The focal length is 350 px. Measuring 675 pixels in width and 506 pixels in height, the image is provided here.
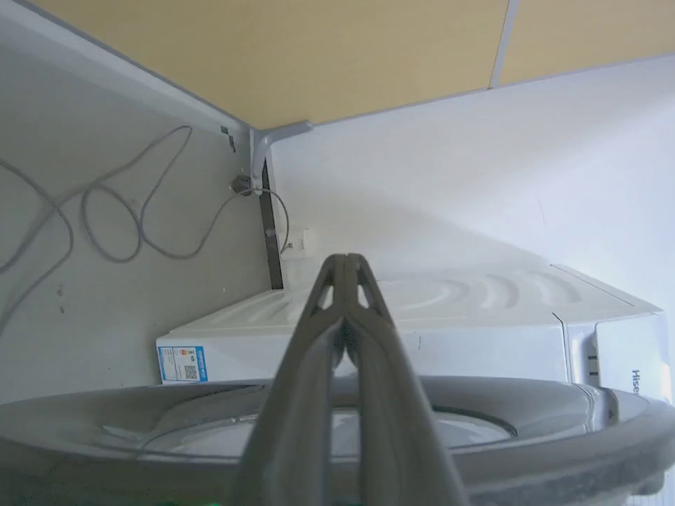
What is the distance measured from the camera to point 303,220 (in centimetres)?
116.9

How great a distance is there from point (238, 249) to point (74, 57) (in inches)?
21.95

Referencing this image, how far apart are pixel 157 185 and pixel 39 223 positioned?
0.256 m

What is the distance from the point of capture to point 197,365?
677mm

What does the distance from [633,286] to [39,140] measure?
1320 mm

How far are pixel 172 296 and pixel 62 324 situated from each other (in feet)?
0.748

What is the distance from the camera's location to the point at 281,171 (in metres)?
1.196

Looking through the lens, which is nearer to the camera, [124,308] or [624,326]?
[624,326]

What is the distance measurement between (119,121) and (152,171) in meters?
0.113

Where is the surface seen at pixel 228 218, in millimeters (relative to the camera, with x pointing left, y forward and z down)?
(303, 977, -96)

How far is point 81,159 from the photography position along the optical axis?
613 millimetres

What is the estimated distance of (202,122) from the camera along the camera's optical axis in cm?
91.0

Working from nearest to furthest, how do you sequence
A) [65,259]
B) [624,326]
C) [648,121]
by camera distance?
[624,326] → [65,259] → [648,121]

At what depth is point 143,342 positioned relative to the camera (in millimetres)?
699

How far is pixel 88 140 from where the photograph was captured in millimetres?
627

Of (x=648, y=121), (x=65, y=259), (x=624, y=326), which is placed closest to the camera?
(x=624, y=326)

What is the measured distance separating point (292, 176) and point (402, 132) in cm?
39.2

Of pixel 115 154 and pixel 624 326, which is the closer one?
pixel 624 326

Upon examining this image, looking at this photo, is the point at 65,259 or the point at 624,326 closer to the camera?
the point at 624,326

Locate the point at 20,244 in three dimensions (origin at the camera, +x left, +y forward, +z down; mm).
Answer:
(472, 517, -12)

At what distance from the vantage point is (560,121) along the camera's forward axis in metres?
0.904

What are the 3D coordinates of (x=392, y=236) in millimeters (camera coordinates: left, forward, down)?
(-174, 1072, -50)

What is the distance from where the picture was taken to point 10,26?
51.2cm
